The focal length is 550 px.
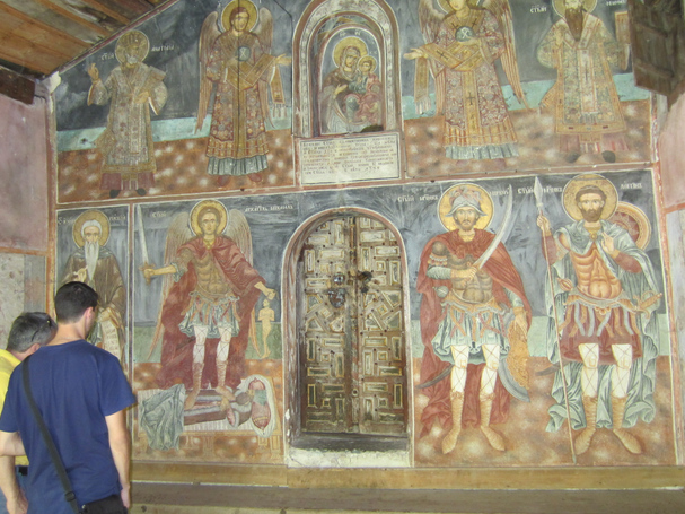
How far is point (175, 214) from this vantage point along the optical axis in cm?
589

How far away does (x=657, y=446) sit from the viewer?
5.12 m

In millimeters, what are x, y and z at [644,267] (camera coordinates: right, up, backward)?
(2794, -96, -5255)

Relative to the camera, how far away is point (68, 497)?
2.55 meters

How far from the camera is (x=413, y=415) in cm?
540

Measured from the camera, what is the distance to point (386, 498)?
5.11m

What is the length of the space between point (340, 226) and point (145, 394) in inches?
109

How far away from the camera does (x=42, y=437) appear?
2594 mm

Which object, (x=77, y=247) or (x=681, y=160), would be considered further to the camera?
(x=77, y=247)

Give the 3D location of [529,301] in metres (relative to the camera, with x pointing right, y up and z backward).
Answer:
(1.77, -0.42, -5.34)

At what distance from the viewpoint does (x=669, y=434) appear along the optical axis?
512cm

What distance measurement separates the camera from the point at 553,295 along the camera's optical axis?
17.4 feet

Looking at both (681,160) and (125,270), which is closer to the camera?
(681,160)

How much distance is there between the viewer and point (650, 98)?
17.7 feet

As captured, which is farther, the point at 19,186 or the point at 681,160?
the point at 19,186

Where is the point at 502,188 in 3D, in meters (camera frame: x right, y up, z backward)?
(1.55, 0.67, -5.46)

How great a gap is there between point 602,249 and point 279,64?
375 cm

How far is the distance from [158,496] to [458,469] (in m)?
2.88

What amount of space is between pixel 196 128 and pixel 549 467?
193 inches

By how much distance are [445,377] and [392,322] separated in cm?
87

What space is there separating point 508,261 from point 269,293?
2.40 meters
